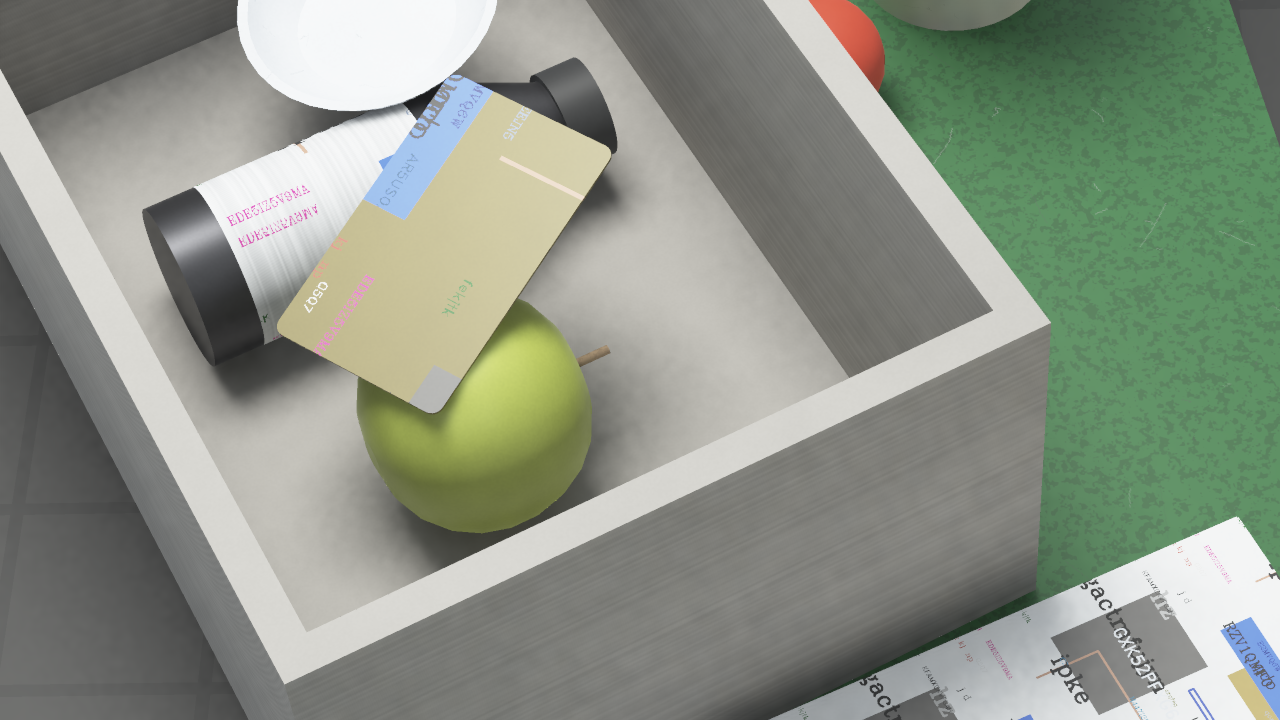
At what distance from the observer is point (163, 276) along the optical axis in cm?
96.7

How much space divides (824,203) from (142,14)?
236mm

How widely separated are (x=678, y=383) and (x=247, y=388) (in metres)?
0.121

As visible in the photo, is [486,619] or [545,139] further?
[545,139]

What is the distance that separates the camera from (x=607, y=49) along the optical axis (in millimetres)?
1018

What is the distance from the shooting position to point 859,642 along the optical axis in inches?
34.49

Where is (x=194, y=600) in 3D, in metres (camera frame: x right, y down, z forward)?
(-0.117, 0.063, 0.892)

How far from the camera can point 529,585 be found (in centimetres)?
77.9

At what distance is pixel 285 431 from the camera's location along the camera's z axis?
37.15 inches

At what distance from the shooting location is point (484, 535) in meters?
0.919

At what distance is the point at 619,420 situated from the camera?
939 millimetres

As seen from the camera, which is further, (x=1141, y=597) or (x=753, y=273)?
(x=753, y=273)

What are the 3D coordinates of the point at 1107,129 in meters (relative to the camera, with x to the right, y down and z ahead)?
(0.137, -0.067, 0.991)

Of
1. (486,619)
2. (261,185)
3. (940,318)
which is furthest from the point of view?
(261,185)

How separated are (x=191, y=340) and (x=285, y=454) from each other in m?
0.050

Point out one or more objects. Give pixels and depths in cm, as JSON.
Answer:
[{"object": "card", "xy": [444, 243], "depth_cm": 88.8}]

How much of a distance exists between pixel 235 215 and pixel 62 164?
100 mm

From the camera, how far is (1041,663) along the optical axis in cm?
86.8
